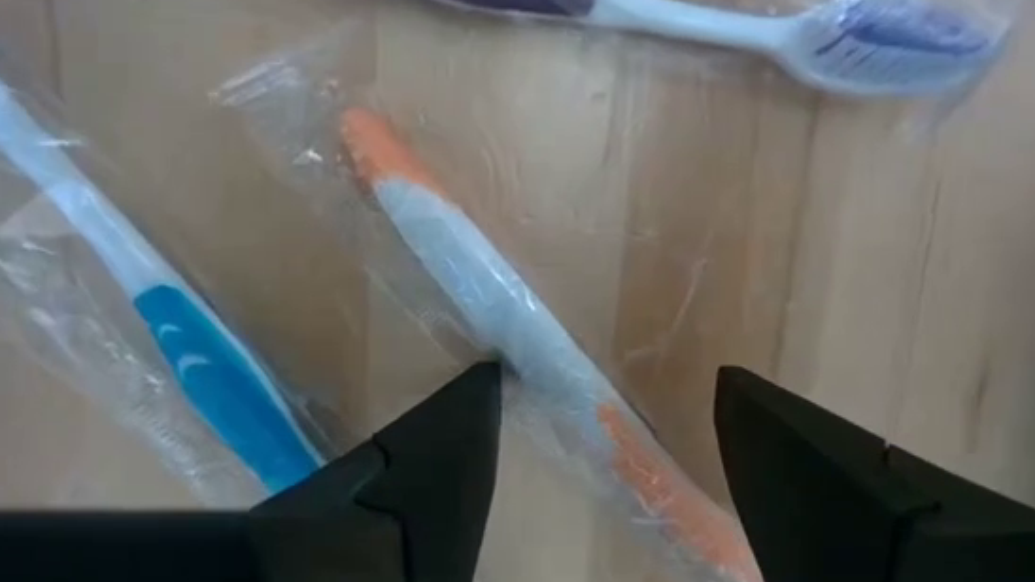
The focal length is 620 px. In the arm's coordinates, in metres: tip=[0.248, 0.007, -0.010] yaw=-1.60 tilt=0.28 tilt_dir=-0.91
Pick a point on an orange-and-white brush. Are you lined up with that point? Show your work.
Orange-and-white brush: at (512, 350)
Going straight down, the gripper lands at: (604, 380)
Offset right in the image ≈ -0.016 m
Offset up in the image ≈ 0.007 m
Image right, in the arm's axes = (cos(yaw), sin(yaw)) = (cos(-1.60), sin(-1.60)) = (-0.029, -1.000)
Image up, in the arm's axes = (-sin(yaw), cos(yaw)) = (1.000, -0.029)
Move = offset right × image right + offset up × image up = -0.016 × (-0.029, -1.000) + 0.007 × (1.000, -0.029) = (0.007, 0.016) m
Goal = tip + move = (0.248, 0.007) + (0.007, 0.016) = (0.255, 0.023) m
Distance to move = √(0.007² + 0.016²) = 0.017 m
Lined up (within 0.02 m)? 0.017 < 0.02, so yes
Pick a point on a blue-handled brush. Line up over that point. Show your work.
Blue-handled brush: at (203, 376)
Going straight down, the gripper lands at: (604, 380)
Offset right in the image ≈ -0.066 m
Offset up in the image ≈ 0.007 m
Image right, in the arm's axes = (cos(yaw), sin(yaw)) = (cos(-1.60), sin(-1.60)) = (-0.029, -1.000)
Image up, in the arm's axes = (-sin(yaw), cos(yaw)) = (1.000, -0.029)
Move = offset right × image right + offset up × image up = -0.066 × (-0.029, -1.000) + 0.007 × (1.000, -0.029) = (0.009, 0.066) m
Goal = tip + move = (0.248, 0.007) + (0.009, 0.066) = (0.257, 0.073) m
Distance to move = √(0.009² + 0.066²) = 0.067 m
Lined up before the move (within 0.02 m)? 0.067 ≥ 0.02, so no
